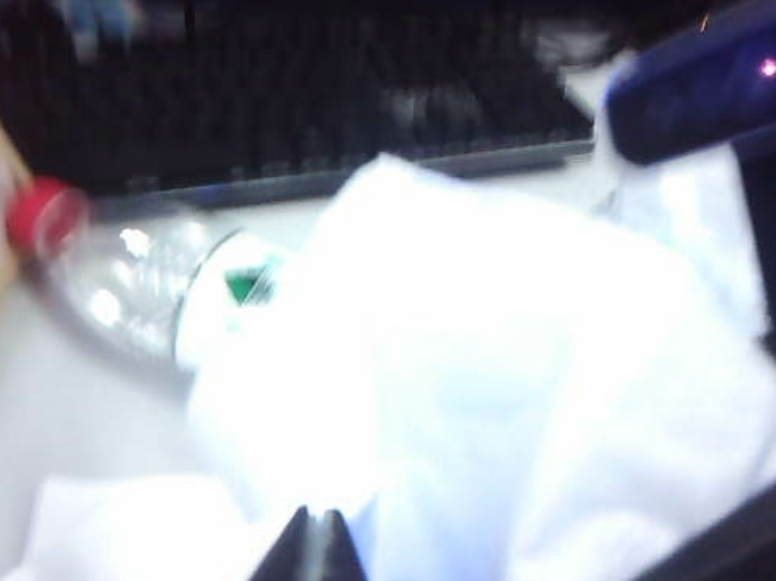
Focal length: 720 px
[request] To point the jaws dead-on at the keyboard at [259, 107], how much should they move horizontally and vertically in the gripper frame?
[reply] You'd move 2.8 in left and 2.5 in down.
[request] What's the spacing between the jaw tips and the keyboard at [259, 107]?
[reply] About 14.0 in straight-line.
